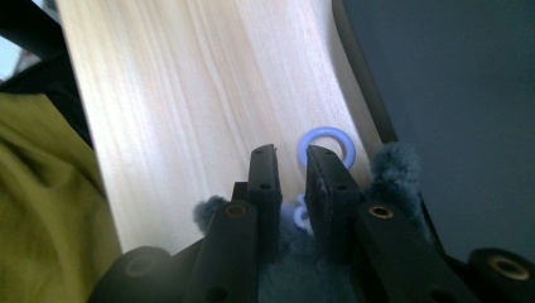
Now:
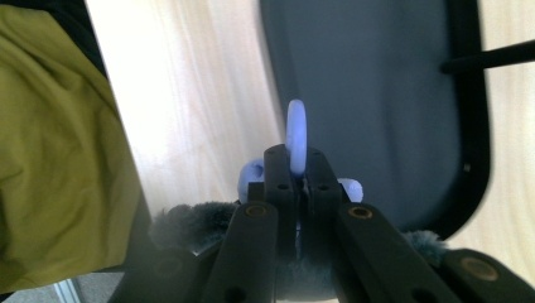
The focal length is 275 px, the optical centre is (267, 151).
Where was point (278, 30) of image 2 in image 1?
[367, 48]
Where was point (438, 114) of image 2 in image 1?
out of view
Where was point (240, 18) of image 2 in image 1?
[299, 40]
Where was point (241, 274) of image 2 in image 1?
on the gripper
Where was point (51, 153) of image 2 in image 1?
[14, 288]
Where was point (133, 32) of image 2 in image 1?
[133, 87]
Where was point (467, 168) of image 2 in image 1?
out of view
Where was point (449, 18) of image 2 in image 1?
out of view
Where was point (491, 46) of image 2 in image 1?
out of view
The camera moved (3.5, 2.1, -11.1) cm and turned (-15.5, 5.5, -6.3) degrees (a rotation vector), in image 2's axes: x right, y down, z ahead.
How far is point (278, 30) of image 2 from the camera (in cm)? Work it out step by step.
In image 1: (367, 48)
Lens distortion: small
With the camera's turn undone = (367, 48) rotated by (15.5, -5.5, 6.3) degrees = (366, -31)
Shift in x = 366 - 278 = 88 px
Pixels from centre = 366 - 267 = 99 px
Depth = (focal length * move right - pixels from centre * move ahead) / shift = (275 * 3.5 - 99 * (-11.1)) / 88 = (962.5 - (-1098.9)) / 88 = 2061.4 / 88 = 23.4 cm
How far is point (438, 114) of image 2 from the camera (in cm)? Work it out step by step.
In image 1: out of view, so can't triangulate
Depth: about 23.6 cm
